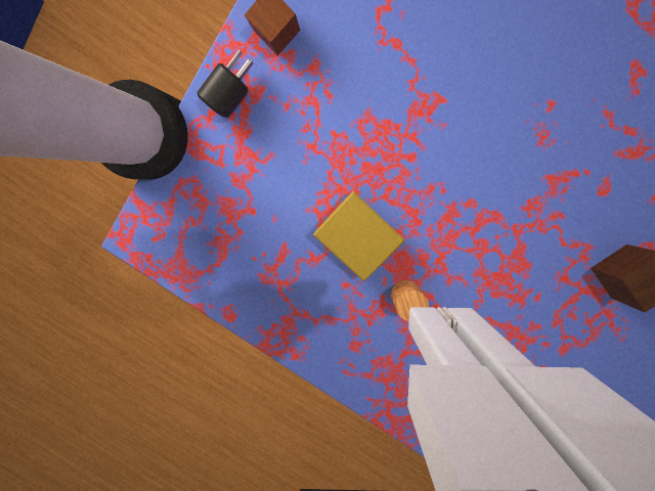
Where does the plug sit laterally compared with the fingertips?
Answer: left: 5.5 inches
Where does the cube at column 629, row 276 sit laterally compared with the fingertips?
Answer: right: 8.3 inches
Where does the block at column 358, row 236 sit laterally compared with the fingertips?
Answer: left: 1.0 inches
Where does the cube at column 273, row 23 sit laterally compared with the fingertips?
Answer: left: 3.9 inches
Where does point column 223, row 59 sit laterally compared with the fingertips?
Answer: left: 6.0 inches
